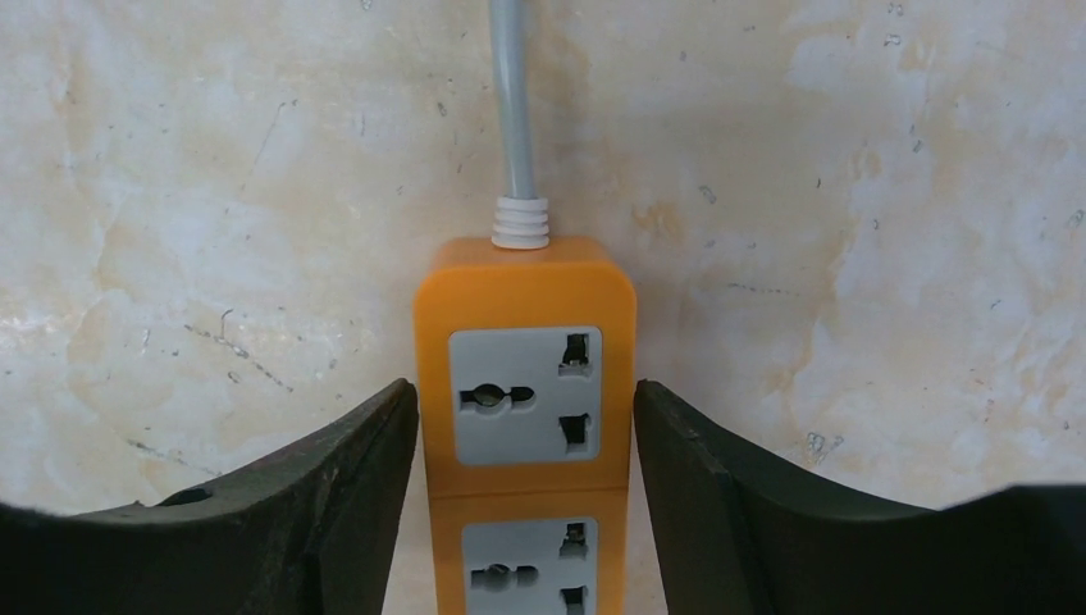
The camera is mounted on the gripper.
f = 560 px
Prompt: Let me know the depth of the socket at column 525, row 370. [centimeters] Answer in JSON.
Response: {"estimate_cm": 12.2}

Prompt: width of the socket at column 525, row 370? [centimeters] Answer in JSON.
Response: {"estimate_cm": 3.3}

